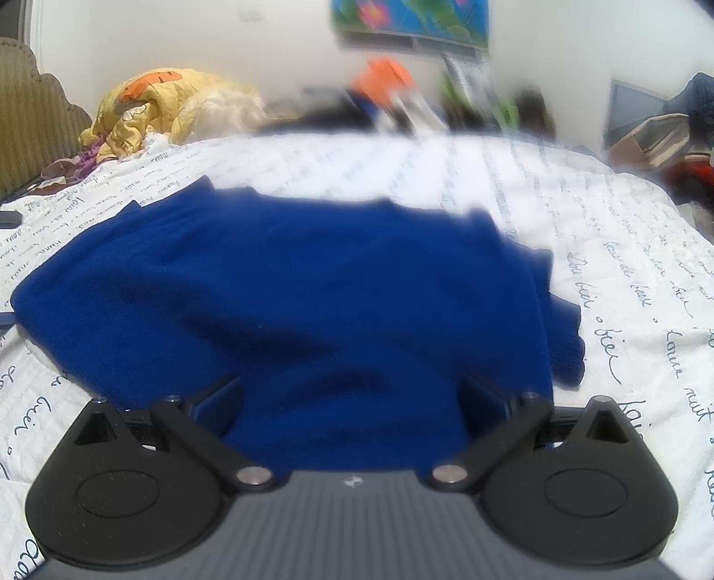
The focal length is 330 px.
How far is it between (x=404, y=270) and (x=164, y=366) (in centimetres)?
14.0

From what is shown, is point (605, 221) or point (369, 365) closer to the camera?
point (369, 365)

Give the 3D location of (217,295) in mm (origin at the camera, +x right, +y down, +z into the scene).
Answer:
(-74, -3, 165)

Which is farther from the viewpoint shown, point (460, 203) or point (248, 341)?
point (460, 203)

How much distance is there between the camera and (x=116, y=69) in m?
1.395

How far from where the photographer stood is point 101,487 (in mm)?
40

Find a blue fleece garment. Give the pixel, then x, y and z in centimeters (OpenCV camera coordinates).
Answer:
(290, 290), at (-3.5, -0.5, 17.5)

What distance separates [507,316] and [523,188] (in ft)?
1.106

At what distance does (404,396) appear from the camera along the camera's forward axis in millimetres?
129

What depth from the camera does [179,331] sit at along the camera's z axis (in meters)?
0.155

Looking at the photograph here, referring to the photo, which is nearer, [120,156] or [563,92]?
[120,156]

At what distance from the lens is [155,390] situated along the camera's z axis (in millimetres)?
128

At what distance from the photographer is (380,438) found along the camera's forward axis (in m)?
0.116

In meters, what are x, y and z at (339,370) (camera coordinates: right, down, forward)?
(-0.007, 0.029, 0.136)

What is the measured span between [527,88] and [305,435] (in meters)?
3.147

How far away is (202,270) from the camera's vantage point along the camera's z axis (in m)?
0.189

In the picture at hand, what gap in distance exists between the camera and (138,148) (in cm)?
74.0

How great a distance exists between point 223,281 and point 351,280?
7.4 centimetres
